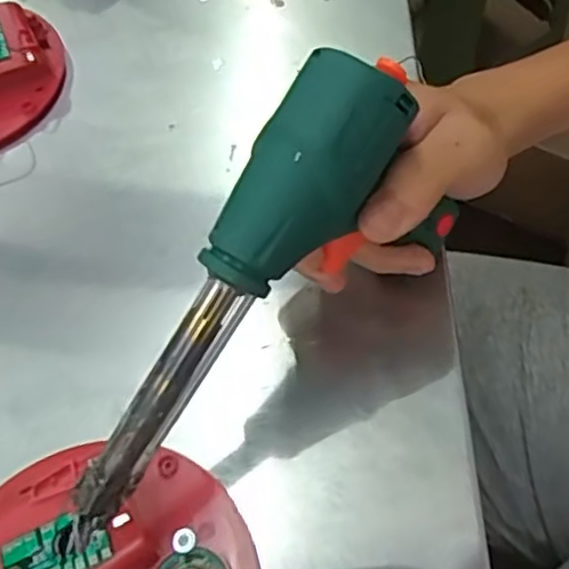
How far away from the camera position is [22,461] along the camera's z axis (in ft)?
1.03

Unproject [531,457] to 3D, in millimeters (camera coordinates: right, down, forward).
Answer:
(167, 111, 474)

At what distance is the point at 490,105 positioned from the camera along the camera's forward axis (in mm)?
308

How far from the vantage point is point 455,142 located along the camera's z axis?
260 mm

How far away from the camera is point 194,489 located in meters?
0.30

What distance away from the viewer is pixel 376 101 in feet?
0.72

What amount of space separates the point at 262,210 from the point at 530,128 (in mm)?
169

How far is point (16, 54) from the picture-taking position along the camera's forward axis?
0.40 meters

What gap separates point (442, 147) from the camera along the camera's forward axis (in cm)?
26.0

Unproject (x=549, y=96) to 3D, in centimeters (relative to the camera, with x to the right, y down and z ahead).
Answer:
(13.1, -9.3, 32.0)

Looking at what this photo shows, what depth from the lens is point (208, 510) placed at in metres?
0.30

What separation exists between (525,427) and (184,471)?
26.2 centimetres

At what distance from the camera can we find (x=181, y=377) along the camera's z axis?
0.786 ft

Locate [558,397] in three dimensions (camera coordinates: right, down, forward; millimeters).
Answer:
(183, 71, 462)

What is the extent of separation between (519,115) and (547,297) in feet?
0.70
